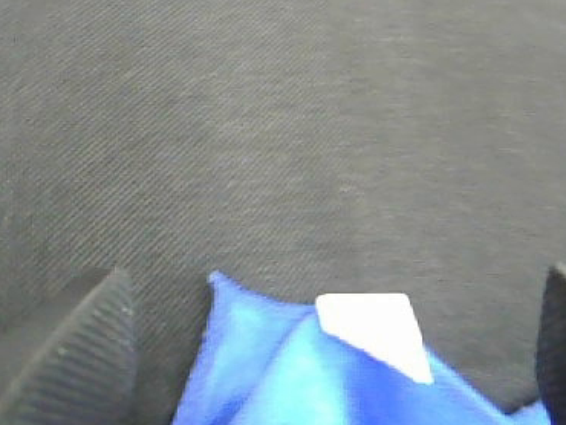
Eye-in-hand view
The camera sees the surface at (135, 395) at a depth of 23.7 centimetres.
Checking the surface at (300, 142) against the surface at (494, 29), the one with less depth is the surface at (300, 142).
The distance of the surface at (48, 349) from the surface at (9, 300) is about 15.7 centimetres.
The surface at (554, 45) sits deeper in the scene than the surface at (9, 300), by 12.4 centimetres.
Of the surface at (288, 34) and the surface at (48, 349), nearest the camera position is the surface at (48, 349).
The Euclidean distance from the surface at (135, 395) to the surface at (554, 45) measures 25.9 centimetres.
